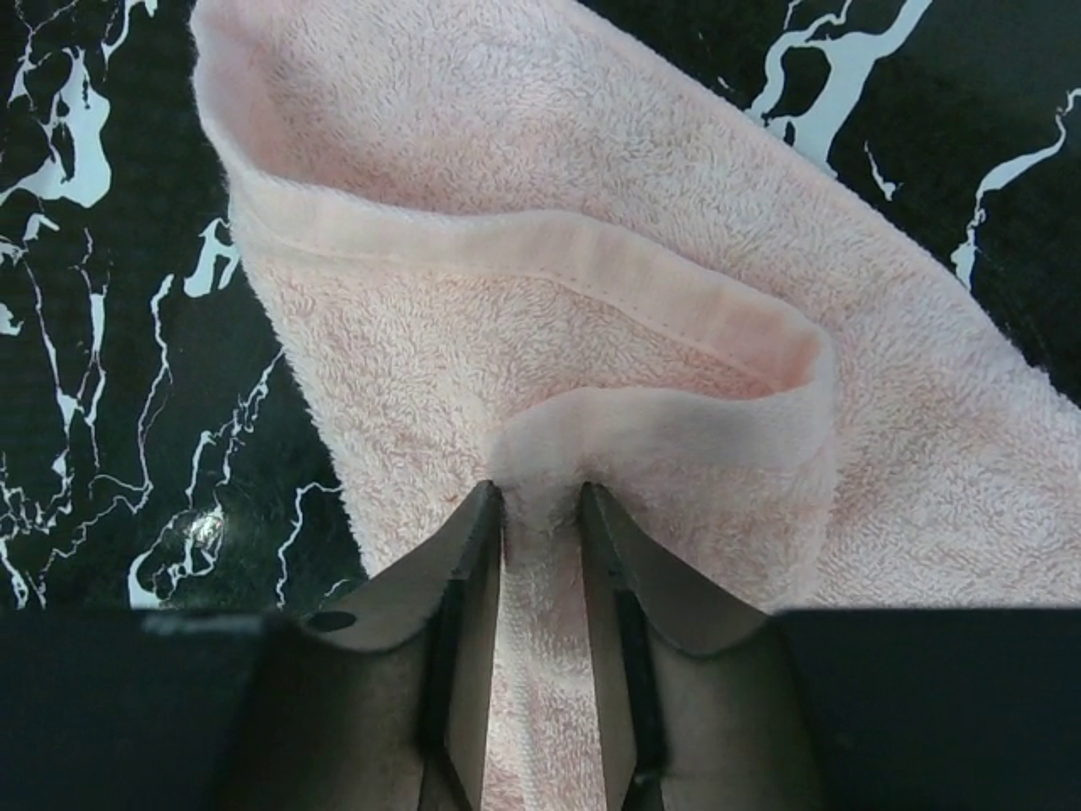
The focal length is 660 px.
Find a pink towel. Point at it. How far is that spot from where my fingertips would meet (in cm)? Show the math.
Where the fingertips would meet: pixel (539, 499), depth: about 14.9 cm
Pink towel: pixel (537, 269), depth: about 14.0 cm
Forward = object depth - fingertip depth = 14.0 - 14.9 = -0.9 cm
Right of the fingertips: about 0.0 cm
Down from the fingertips: about -5.0 cm
Straight-line distance = sqrt(forward^2 + right^2 + down^2) = sqrt((-0.9)^2 + 0.0^2 + (-5.0)^2) = 5.1 cm
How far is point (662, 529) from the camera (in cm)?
14.2
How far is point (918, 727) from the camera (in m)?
0.031
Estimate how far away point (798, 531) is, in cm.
13.5
